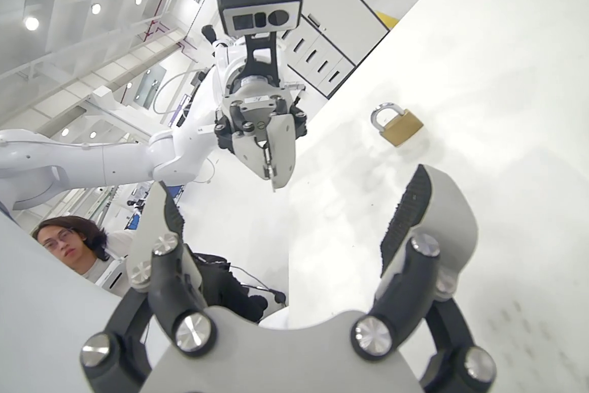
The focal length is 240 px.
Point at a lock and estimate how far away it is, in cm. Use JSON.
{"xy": [396, 125], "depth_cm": 30.3}
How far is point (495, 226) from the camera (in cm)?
18.2
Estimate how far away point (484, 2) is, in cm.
30.9
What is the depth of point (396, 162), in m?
0.307
